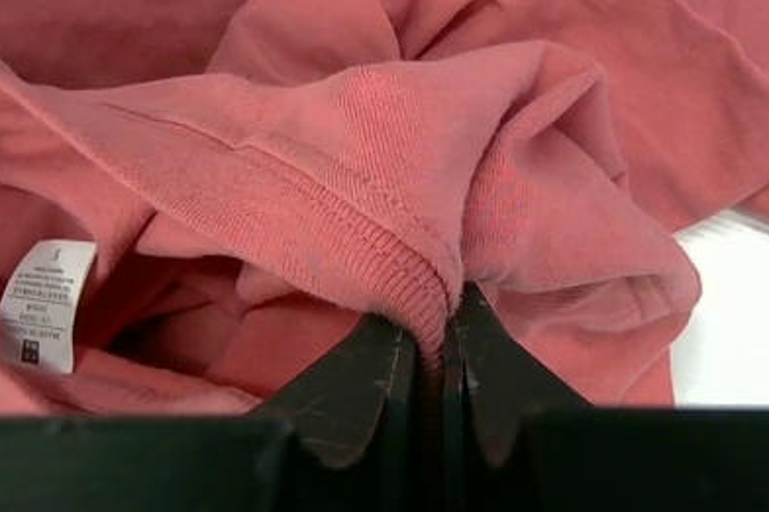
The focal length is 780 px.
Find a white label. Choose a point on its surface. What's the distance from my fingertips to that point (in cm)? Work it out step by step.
Where the fingertips would meet: pixel (430, 290), depth ≈ 14.9 cm
White label: pixel (44, 303), depth ≈ 18.4 cm
Ahead = object depth − fingertip depth = 18.4 − 14.9 = 3.5 cm
Right of the fingertips ≈ -9.2 cm
Down from the fingertips ≈ 0.8 cm
Straight-line distance = √(ahead² + right² + down²) = √(3.5² + (-9.2)² + 0.8²) = 9.9 cm
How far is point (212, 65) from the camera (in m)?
0.232
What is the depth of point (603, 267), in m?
0.170
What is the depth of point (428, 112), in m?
0.137
